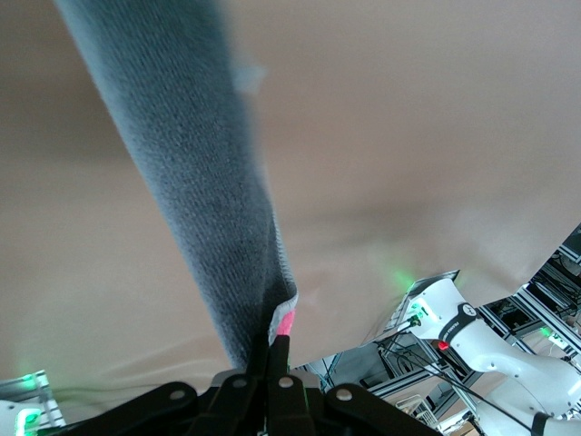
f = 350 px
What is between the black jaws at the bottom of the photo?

The end of a blue-grey towel is between the jaws.

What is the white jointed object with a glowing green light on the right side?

It is a robot arm.

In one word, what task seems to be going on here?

Grasping

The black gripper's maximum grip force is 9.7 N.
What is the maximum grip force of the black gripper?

9.7 N

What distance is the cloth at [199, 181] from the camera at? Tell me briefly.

Measured from the camera, the cloth at [199, 181] is 16.4 cm away.

